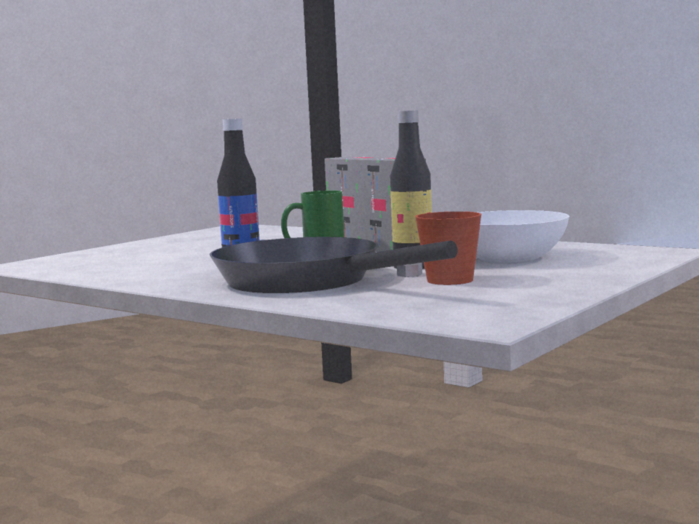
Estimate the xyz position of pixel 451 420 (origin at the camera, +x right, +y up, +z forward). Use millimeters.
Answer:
(306, -474, 2726)

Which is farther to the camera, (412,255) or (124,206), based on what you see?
(124,206)

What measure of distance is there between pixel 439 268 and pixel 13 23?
3.39 m

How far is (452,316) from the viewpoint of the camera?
40.40 inches

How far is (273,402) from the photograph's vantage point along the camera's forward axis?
2.97m

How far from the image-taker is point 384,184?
1480mm

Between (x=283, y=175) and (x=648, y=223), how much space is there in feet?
8.75

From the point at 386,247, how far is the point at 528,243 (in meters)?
0.28

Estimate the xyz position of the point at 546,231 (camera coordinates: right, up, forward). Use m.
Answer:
(0.283, 0.044, 1.306)

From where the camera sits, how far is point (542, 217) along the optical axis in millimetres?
1437

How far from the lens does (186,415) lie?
288.2cm

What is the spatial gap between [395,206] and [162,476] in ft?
4.49

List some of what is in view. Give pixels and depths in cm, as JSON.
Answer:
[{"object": "mug", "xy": [318, 214], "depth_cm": 144.9}, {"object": "cup", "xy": [456, 233], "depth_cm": 118.9}]

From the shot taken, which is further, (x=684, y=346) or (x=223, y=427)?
(x=684, y=346)

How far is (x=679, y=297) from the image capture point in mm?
4249

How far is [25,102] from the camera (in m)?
4.07

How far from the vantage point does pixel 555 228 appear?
131.6 cm

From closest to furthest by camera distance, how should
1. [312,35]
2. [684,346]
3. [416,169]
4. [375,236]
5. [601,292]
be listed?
[601,292] → [416,169] → [375,236] → [312,35] → [684,346]
